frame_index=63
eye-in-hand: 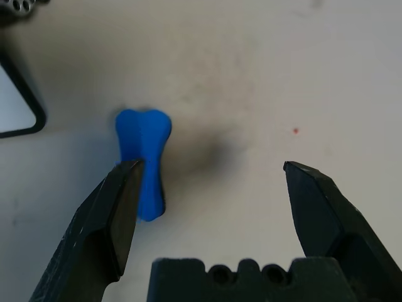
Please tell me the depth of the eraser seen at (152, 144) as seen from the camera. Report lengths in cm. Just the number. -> 14.7
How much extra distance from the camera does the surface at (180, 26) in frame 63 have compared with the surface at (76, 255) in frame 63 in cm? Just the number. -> 9.3
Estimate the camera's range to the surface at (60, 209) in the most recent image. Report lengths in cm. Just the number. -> 16.7
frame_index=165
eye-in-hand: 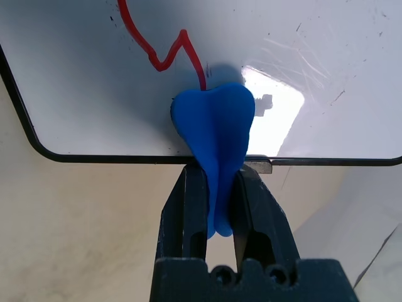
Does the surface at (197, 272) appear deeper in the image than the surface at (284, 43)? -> no
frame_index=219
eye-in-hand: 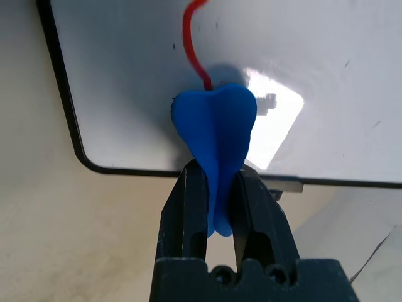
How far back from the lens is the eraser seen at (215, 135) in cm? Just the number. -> 10.5
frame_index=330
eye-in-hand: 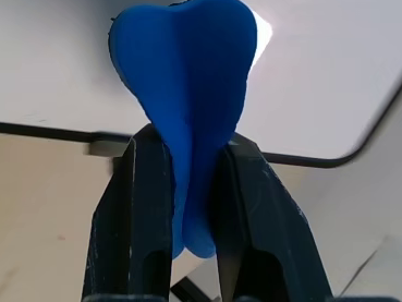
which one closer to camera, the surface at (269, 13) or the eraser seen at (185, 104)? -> eraser seen at (185, 104)
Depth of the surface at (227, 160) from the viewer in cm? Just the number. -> 10.2
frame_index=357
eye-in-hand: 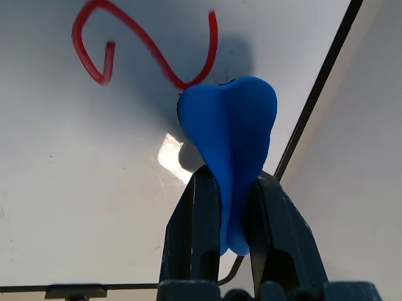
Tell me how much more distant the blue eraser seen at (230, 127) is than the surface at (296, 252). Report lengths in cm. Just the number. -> 2.6
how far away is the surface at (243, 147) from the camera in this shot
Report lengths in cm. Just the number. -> 10.5
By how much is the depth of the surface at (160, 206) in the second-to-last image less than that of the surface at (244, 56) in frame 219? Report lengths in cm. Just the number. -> 2.4
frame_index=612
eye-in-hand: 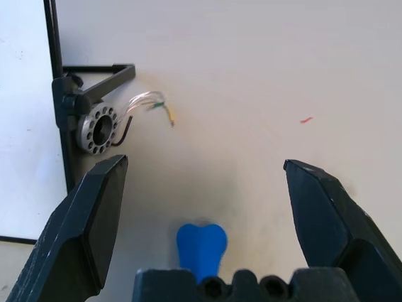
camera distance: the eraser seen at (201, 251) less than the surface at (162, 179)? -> yes
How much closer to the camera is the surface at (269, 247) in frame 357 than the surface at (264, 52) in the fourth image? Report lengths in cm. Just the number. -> 7.5
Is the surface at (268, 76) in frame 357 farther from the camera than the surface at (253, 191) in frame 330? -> yes
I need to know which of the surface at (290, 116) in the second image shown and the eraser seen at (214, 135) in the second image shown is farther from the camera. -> surface at (290, 116) in the second image shown
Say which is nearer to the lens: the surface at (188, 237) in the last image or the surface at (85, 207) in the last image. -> surface at (85, 207) in the last image
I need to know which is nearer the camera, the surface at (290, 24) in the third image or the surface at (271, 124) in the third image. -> surface at (290, 24) in the third image
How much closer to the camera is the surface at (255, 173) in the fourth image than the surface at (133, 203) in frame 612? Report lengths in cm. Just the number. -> 10.2
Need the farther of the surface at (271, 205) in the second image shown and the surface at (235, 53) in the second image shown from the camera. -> surface at (235, 53) in the second image shown
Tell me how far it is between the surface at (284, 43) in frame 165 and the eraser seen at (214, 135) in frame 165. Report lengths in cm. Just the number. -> 5.1
